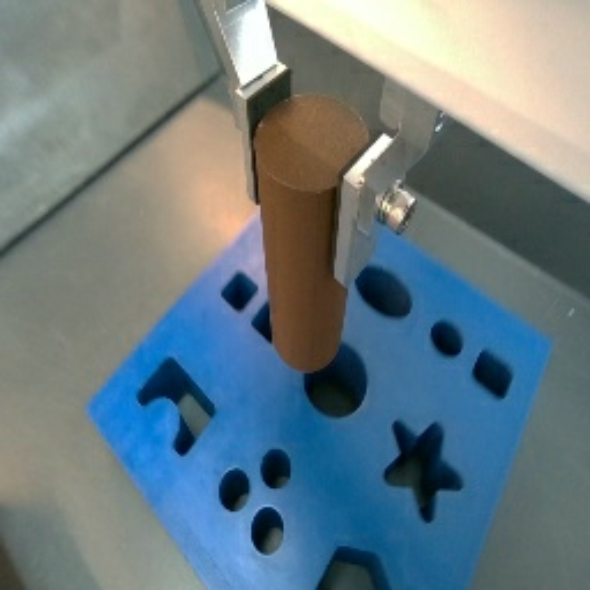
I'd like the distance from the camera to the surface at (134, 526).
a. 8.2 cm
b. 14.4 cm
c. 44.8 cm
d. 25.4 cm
d
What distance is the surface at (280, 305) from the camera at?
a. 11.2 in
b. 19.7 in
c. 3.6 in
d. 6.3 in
d
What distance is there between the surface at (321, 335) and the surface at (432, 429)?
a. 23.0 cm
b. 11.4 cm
b
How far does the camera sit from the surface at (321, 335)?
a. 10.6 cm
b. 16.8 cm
b
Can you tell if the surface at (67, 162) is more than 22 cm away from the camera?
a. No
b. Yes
b
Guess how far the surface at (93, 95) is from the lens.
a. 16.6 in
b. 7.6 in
a
